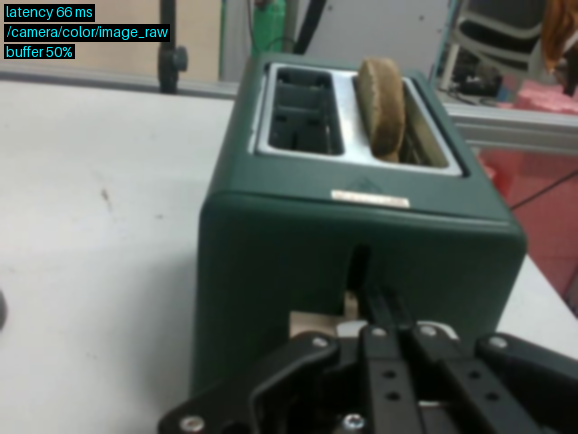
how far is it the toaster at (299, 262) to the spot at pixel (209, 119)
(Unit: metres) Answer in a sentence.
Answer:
As the crow flies, the toaster at (299, 262) to the spot at pixel (209, 119) is 0.461 metres.
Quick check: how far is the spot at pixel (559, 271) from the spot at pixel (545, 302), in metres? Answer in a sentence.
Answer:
The spot at pixel (545, 302) lies at a distance from the spot at pixel (559, 271) of about 0.864 metres.
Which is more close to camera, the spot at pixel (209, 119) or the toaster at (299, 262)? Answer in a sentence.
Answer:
When the spot at pixel (209, 119) and the toaster at (299, 262) are compared by distance to the camera, the closer is the toaster at (299, 262).
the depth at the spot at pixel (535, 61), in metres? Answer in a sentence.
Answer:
The camera sees the spot at pixel (535, 61) at a depth of 1.436 metres.
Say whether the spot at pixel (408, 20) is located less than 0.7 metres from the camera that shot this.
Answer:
no
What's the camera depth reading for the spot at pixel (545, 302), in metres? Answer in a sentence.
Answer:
From where the picture was taken, the spot at pixel (545, 302) is about 0.382 metres away.
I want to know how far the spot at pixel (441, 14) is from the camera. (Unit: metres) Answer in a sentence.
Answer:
The estimated depth of the spot at pixel (441, 14) from the camera is 1.012 metres.
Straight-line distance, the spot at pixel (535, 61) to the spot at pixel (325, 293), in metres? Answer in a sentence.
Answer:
Taking depth into account, the spot at pixel (535, 61) and the spot at pixel (325, 293) are 1.458 metres apart.
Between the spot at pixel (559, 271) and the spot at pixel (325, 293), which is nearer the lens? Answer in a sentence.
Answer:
Between the spot at pixel (325, 293) and the spot at pixel (559, 271), the lens is nearest to the spot at pixel (325, 293).
